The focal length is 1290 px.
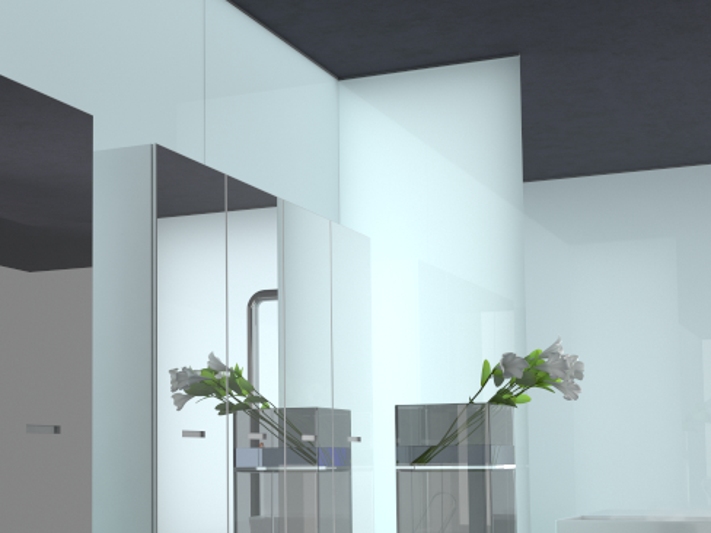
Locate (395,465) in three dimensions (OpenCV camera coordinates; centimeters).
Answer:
(24, 119, 768)

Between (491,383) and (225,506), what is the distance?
2.73m

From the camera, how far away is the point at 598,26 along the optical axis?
812cm

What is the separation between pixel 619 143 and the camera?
11074 mm

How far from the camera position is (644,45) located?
851cm

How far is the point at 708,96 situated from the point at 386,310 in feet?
9.86

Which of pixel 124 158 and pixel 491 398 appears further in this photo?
pixel 491 398

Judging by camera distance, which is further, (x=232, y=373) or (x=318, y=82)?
(x=318, y=82)

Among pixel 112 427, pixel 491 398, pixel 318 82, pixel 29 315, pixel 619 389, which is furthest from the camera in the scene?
pixel 619 389

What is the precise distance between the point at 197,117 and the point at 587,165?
5.68 m

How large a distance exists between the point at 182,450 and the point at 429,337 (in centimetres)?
308

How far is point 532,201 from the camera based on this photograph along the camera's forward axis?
1238 cm

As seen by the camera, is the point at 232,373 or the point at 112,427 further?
the point at 232,373

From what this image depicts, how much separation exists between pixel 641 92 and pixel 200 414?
4967 mm

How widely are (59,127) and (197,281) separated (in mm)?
1238

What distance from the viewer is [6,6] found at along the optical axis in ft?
17.8

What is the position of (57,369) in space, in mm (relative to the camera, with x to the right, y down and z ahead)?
(-1138, 391, 4861)

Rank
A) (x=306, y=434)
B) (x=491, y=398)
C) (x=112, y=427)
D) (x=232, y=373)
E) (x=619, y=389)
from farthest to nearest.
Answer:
(x=619, y=389), (x=491, y=398), (x=306, y=434), (x=232, y=373), (x=112, y=427)

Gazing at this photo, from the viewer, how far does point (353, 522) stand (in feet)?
25.1

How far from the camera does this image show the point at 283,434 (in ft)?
22.3

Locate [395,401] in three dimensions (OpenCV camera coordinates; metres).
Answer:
(0.26, 0.89, 8.56)

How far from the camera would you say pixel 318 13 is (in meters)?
7.73

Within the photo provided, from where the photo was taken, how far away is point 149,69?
6532 mm
